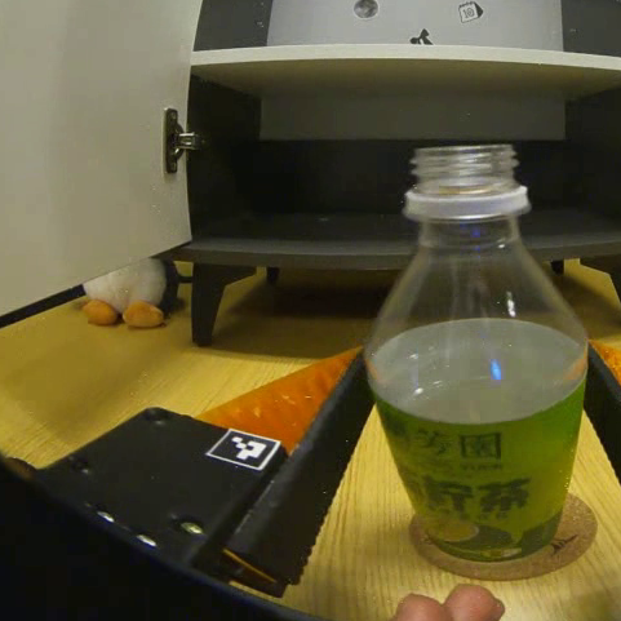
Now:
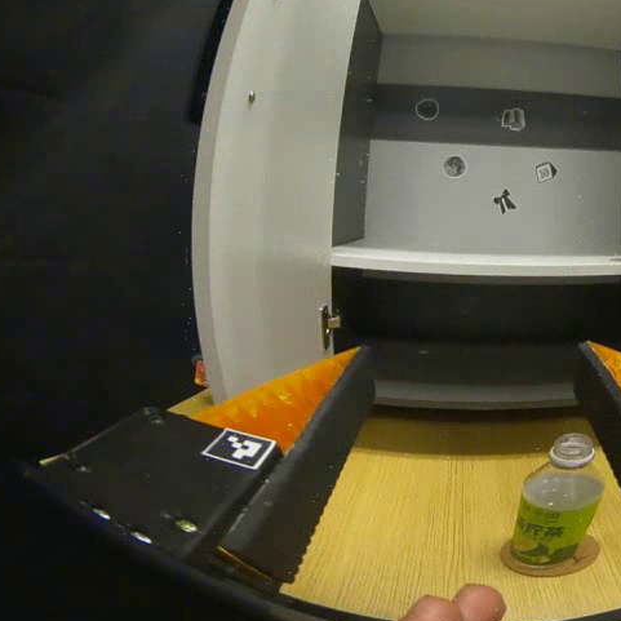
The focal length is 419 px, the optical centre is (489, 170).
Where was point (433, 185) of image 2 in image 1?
[341, 26]
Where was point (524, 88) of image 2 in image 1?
out of view
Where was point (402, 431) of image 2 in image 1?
[303, 330]
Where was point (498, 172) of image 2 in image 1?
[416, 12]
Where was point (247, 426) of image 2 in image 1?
on the gripper
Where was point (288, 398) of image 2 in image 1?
on the gripper
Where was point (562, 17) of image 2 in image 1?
out of view
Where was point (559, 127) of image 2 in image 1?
out of view
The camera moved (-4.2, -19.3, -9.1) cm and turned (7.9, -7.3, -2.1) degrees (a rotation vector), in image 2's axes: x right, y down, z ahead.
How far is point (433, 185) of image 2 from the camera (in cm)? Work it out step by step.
Match in image 1: (341, 26)
Lens distortion: too large to triangulate
Estimated depth: about 72.7 cm
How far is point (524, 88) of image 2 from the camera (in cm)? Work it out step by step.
Match in image 1: out of view, so can't triangulate
Estimated depth: about 75.2 cm
